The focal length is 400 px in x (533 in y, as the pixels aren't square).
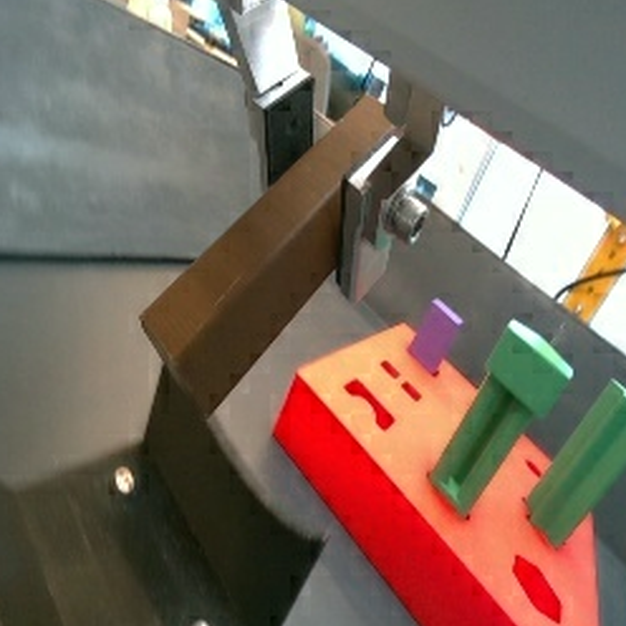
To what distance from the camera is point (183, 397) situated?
0.217m

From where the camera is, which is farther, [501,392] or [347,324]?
[347,324]

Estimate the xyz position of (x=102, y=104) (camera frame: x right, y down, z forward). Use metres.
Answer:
(-0.205, -0.152, 0.375)

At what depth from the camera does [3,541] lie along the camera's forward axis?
158 millimetres

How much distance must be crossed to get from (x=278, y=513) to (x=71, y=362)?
17.7 centimetres

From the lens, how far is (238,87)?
21.18 inches

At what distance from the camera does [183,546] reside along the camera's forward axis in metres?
0.210

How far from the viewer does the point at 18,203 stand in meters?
0.306

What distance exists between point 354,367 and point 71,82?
1.065 feet

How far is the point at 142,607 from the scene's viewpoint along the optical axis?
181 mm

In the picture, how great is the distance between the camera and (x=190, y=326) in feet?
0.335

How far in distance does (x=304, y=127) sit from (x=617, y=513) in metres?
0.516

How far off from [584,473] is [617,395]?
0.158 feet

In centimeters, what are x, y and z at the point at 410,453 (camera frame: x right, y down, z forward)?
(7.3, 7.9, 29.6)

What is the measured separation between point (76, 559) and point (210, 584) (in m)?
0.065

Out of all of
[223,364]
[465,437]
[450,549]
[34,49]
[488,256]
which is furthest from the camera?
[488,256]

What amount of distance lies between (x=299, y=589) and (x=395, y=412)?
16.6 cm

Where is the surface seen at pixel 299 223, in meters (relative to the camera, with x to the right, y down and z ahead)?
(-0.004, -0.020, 0.116)

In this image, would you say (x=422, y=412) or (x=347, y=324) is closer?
(x=422, y=412)

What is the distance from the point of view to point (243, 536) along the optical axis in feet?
0.643

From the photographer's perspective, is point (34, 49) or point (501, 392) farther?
point (34, 49)

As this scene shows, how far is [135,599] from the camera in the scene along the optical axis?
0.182 metres

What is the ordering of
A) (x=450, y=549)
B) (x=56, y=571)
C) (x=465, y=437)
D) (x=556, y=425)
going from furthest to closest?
1. (x=556, y=425)
2. (x=465, y=437)
3. (x=450, y=549)
4. (x=56, y=571)
